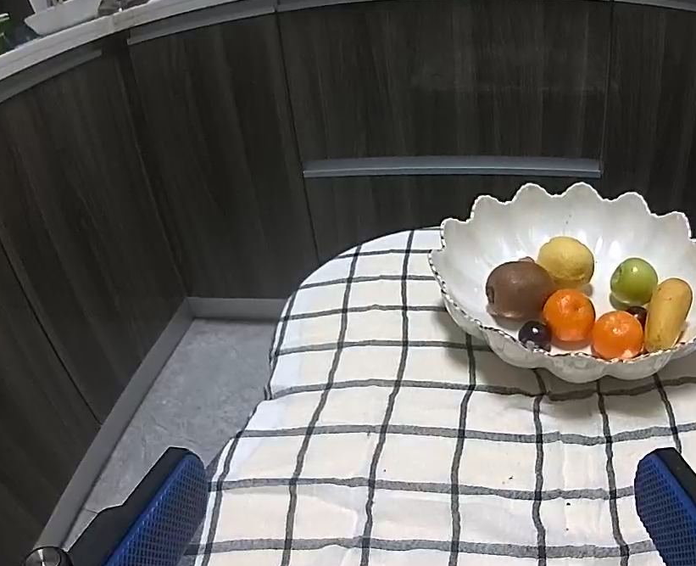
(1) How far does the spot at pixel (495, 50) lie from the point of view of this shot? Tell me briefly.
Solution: Roughly 82.4 centimeters from the viewpoint.
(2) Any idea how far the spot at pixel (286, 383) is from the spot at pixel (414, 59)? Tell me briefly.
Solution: Around 65.7 centimeters.
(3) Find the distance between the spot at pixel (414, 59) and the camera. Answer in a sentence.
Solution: That's 86.9 centimeters.
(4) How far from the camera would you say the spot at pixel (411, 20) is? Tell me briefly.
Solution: Approximately 82.8 centimeters.
